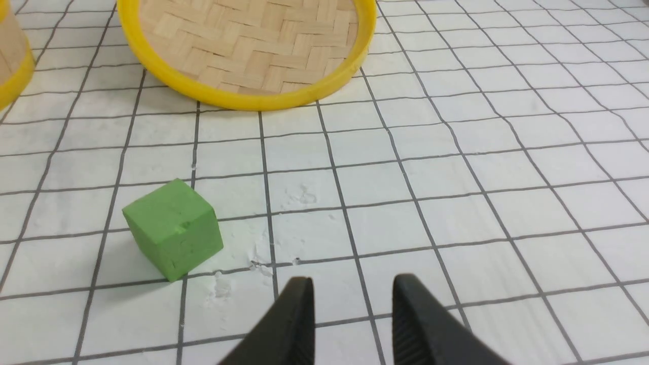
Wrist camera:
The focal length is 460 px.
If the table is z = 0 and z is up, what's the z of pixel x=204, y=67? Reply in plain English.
It's 2 cm up.
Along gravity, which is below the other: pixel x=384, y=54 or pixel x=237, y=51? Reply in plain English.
It's pixel x=384, y=54.
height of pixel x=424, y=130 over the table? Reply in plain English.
It's 0 cm up.
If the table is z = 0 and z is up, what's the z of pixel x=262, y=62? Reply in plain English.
It's 2 cm up.
